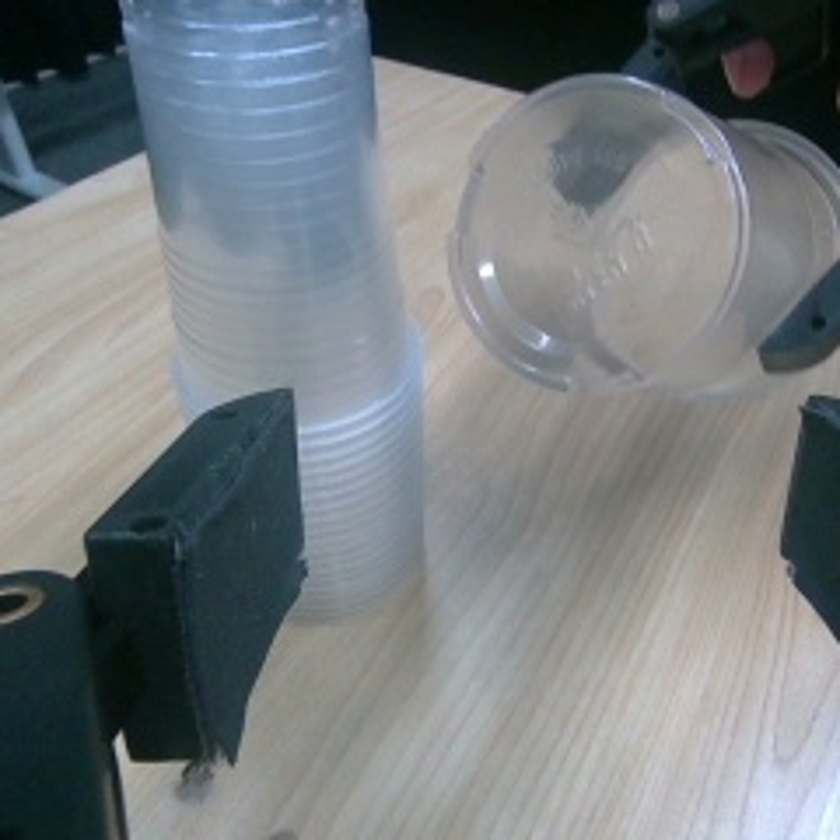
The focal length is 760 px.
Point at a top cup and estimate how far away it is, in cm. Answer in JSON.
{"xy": [659, 218], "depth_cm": 11.6}
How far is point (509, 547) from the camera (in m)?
0.28
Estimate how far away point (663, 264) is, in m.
0.12
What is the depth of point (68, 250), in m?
0.42
